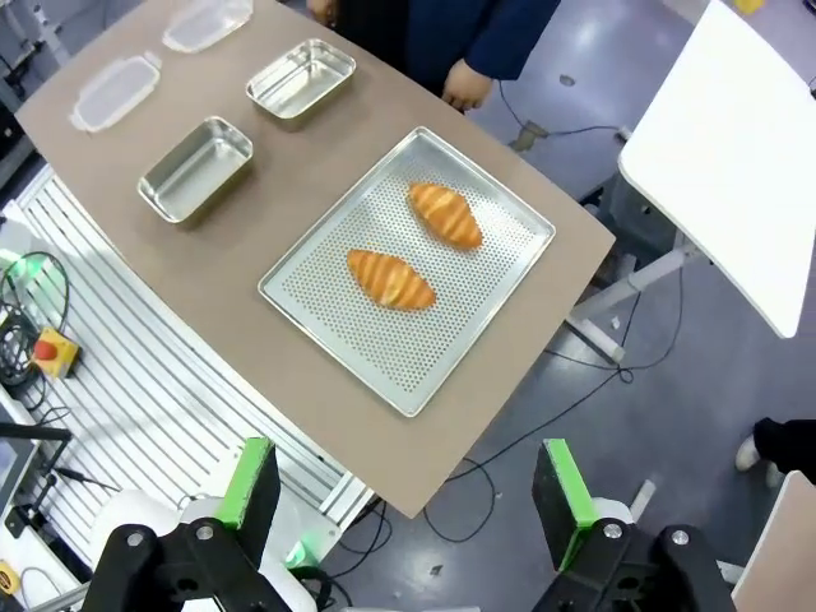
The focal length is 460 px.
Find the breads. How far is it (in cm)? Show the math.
Pixel: (392, 279)
Opposite edges: (351, 274), (434, 290)
Span in the image = √((434 - 351)² + (290 - 274)²) = 85 px
Actual span ≈ 12.5 cm
Depth = focal length · actual span / span in the image = 460 · 12.5 / 85 = 67.6 cm
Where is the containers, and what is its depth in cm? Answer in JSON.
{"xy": [195, 167], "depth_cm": 71.1}
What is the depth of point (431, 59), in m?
0.870
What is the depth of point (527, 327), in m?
0.723
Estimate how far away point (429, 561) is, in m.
1.443
